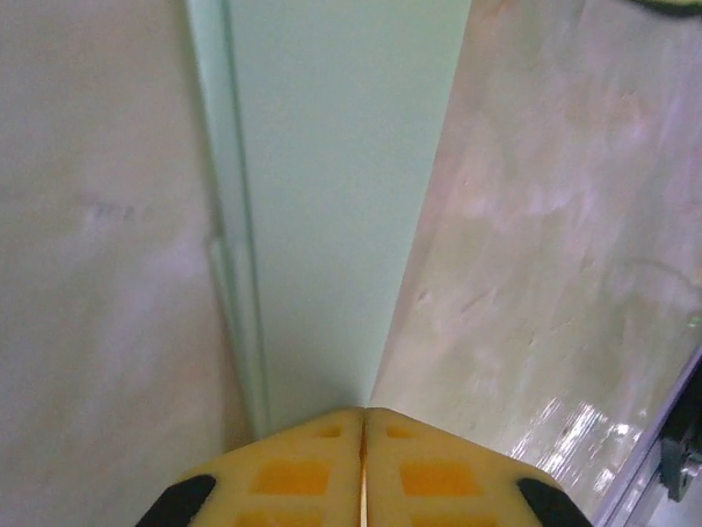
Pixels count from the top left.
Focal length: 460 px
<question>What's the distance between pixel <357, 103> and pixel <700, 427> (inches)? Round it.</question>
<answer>Close to 13in.</answer>
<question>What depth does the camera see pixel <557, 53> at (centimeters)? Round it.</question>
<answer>I'd say 11cm.</answer>
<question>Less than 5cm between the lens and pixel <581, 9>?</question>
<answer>No</answer>
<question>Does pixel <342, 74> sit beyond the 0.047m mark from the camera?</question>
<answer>Yes</answer>
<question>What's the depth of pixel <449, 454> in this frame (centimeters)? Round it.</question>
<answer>Its depth is about 7cm.</answer>
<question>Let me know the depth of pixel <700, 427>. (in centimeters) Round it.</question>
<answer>About 28cm.</answer>
